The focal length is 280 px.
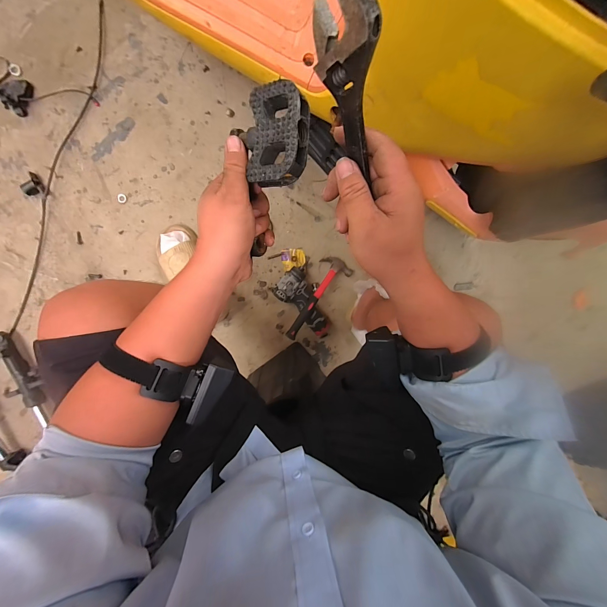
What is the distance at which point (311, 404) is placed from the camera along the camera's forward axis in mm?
483

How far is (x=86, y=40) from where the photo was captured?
0.74 m

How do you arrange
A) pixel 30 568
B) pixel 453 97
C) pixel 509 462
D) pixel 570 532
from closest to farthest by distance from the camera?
pixel 30 568 → pixel 570 532 → pixel 509 462 → pixel 453 97

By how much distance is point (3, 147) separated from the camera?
753mm

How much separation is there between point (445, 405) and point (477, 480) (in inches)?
2.79

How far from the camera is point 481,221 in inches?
24.55

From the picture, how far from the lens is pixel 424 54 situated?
0.31 meters

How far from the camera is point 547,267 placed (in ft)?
3.44

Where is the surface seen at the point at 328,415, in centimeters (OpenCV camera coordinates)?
(3.8, 17.3, 43.0)

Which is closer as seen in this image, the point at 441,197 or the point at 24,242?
the point at 441,197

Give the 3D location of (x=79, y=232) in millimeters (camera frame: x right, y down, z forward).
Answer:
(-637, -202, 796)

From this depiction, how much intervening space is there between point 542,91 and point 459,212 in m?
0.37

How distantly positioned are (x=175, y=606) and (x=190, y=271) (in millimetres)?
239

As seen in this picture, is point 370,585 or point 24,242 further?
point 24,242

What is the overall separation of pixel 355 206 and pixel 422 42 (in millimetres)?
223

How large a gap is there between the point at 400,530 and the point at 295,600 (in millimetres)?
97

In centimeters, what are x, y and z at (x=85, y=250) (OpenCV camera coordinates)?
(-62.8, -15.2, 80.4)

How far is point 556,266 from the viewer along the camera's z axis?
3.446ft

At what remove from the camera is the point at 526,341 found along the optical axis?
118.4 centimetres

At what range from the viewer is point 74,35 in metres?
0.74

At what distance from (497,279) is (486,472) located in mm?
984

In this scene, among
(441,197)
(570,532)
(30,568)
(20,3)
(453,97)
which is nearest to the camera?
(30,568)

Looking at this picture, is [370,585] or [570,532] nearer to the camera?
[370,585]
